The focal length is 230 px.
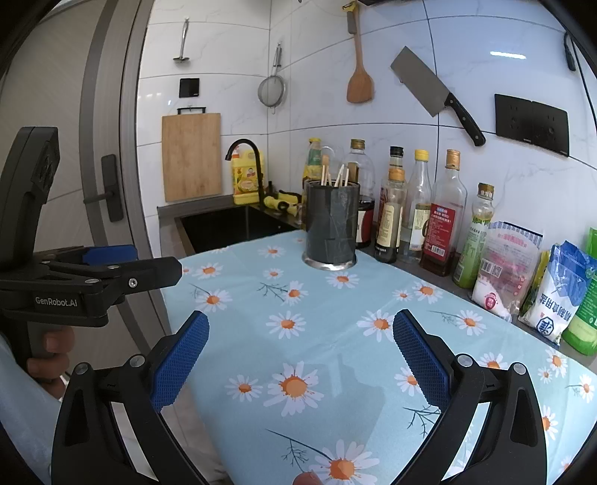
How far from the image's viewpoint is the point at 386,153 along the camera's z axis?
522 mm

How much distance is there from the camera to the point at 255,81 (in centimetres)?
84.3

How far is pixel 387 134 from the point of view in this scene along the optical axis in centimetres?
50.2

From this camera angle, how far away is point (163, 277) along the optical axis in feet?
0.407

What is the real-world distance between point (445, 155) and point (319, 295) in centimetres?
39.9

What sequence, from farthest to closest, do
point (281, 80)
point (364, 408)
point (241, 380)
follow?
point (281, 80) → point (241, 380) → point (364, 408)

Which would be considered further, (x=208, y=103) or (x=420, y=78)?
(x=208, y=103)

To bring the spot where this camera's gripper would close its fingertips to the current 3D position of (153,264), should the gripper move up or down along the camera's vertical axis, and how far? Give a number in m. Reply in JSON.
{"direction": "up", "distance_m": 0.027}

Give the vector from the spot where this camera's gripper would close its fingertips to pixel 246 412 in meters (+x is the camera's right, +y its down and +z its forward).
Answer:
(-0.052, 0.125, 0.049)

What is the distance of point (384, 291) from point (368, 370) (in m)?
0.178

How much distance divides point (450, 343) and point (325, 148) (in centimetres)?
51.2

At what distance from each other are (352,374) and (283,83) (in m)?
0.971

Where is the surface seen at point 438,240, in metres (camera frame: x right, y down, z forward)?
(0.286, -0.015, 0.404)

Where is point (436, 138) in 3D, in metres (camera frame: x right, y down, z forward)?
(0.305, -0.242, 0.397)

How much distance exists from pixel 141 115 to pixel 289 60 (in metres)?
0.641

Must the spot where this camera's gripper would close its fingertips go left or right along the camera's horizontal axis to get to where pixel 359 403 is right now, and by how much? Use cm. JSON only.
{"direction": "right", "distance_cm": 6.2}

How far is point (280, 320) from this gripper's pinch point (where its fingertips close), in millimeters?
198

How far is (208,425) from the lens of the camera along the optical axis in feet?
0.522

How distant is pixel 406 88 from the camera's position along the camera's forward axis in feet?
1.334

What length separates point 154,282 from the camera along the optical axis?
4.61 inches

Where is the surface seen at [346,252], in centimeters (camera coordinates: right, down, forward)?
(9.7, 0.9, 45.0)

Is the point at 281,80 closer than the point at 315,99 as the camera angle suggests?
No

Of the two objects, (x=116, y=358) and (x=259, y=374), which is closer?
(x=259, y=374)

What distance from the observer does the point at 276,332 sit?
0.292 m

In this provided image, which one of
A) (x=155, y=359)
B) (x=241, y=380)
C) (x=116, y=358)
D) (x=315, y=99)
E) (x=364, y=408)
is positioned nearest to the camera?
(x=155, y=359)

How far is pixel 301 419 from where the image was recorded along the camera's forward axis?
0.175 m

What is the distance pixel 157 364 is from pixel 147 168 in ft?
3.119
